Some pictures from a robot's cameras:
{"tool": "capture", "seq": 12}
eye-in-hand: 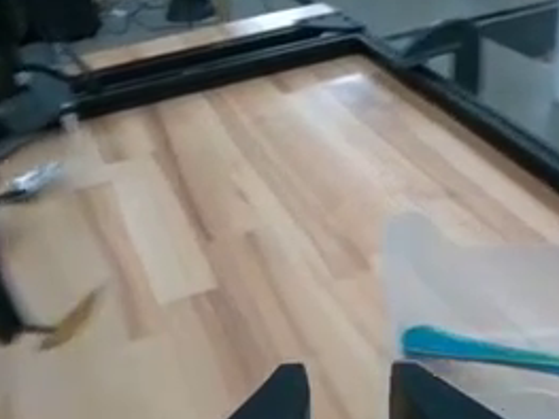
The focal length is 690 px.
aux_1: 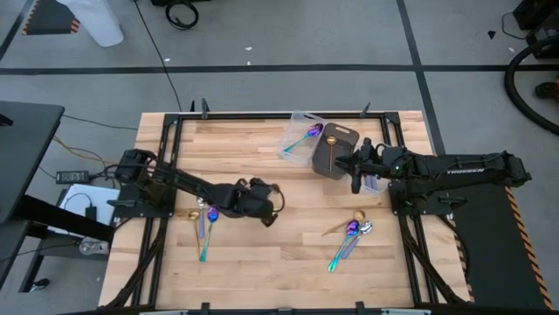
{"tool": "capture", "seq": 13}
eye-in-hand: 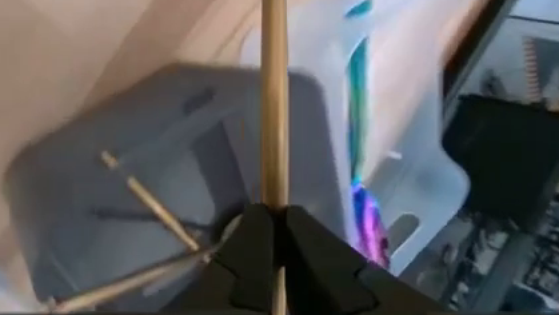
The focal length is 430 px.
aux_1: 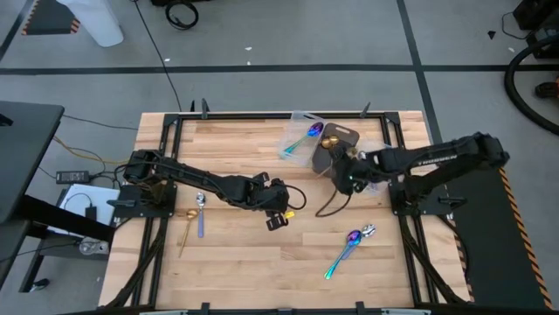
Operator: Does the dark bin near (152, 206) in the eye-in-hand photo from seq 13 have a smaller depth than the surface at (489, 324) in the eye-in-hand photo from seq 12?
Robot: yep
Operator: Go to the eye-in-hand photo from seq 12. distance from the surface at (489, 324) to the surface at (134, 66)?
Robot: 0.486 m
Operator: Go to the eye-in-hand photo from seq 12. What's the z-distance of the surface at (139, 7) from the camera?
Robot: 3.599 m
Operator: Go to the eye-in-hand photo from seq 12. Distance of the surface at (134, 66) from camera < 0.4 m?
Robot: nope
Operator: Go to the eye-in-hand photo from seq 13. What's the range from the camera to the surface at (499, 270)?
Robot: 2.418 m
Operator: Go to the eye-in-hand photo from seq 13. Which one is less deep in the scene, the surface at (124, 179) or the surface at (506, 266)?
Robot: the surface at (124, 179)
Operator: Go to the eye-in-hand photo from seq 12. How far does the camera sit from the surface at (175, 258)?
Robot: 0.477 m
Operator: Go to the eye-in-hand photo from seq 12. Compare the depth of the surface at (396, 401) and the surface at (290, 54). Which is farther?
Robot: the surface at (290, 54)
